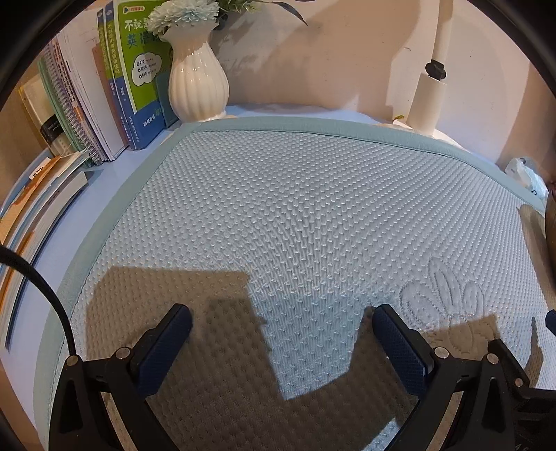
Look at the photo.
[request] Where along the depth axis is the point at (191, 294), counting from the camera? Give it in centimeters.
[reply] 11.3 cm.
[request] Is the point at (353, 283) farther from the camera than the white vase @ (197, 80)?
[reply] No.
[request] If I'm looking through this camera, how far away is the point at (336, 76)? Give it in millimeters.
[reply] 271 mm.
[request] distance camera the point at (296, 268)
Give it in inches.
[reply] 4.9 in.
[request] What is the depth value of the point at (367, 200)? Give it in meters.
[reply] 0.158 m.
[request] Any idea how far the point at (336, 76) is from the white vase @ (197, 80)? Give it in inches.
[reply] 8.9 in.
